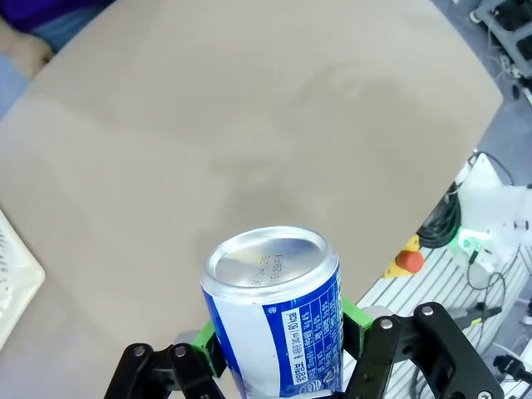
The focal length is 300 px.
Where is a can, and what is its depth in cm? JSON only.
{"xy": [270, 282], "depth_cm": 9.1}
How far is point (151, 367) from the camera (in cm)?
9.2
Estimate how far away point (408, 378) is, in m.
0.560
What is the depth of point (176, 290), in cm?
38.1
